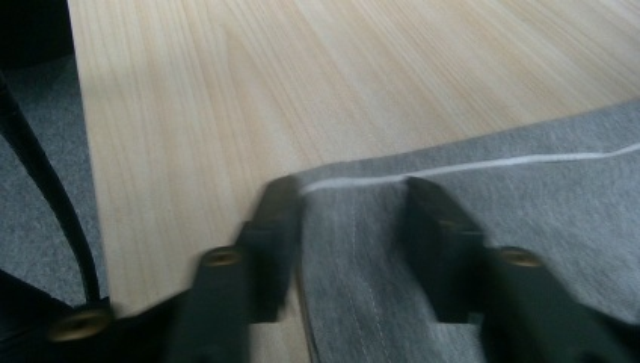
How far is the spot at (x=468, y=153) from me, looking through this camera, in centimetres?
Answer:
11.5
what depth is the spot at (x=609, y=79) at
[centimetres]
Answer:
15.0
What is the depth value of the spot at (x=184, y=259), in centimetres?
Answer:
10.9
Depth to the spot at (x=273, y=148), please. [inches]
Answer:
5.1
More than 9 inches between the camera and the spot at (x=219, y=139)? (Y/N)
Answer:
N
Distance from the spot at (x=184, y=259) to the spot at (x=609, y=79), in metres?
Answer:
0.197
